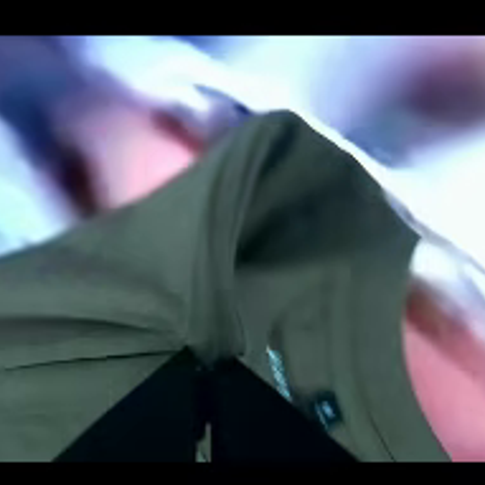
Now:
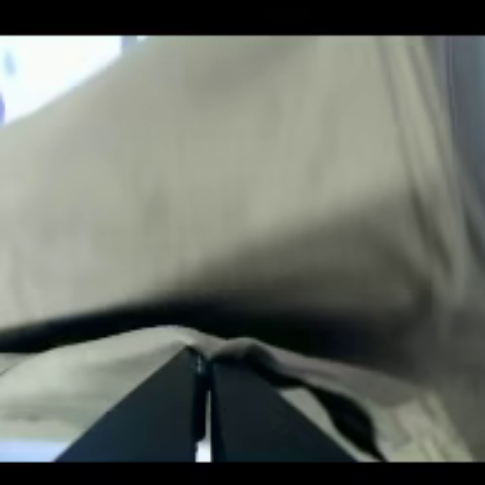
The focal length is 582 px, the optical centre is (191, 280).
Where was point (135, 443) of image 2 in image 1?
on the gripper
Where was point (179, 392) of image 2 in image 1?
on the gripper
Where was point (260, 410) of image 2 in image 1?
on the gripper
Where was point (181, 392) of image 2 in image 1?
on the gripper
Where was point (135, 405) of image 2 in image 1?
on the gripper
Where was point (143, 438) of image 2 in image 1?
on the gripper
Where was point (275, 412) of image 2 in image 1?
on the gripper
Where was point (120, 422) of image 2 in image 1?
on the gripper
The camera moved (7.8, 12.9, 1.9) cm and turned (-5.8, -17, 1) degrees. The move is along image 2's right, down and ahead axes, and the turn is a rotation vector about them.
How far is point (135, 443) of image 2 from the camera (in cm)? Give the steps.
In image 1: it moves with the camera, so can't triangulate
Depth ≈ 10.5 cm
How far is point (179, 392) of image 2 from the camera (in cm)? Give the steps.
In image 1: it moves with the camera, so can't triangulate
Depth ≈ 12.8 cm
